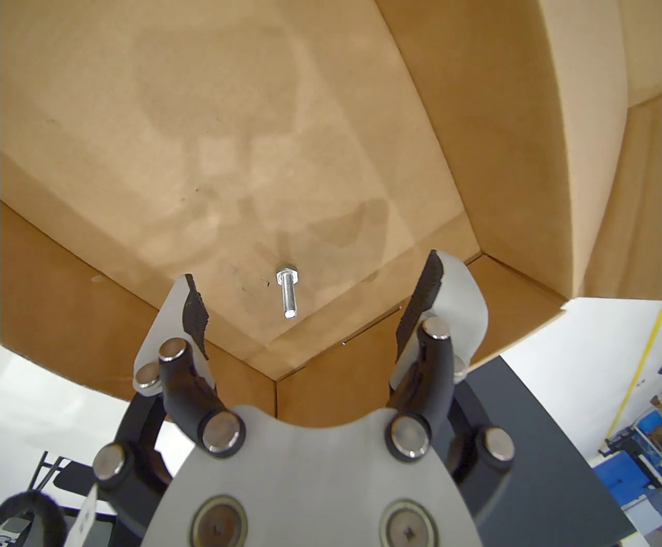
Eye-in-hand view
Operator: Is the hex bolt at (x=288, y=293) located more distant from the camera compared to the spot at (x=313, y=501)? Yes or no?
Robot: Yes
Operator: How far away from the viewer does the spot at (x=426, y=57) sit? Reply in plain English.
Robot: The photo places the spot at (x=426, y=57) at a depth of 10.3 centimeters.
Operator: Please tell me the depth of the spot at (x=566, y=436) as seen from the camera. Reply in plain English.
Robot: The camera sees the spot at (x=566, y=436) at a depth of 55.7 centimeters.
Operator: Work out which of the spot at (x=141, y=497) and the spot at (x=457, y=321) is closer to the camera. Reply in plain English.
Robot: Checking the spot at (x=141, y=497) against the spot at (x=457, y=321), the one with less depth is the spot at (x=141, y=497).
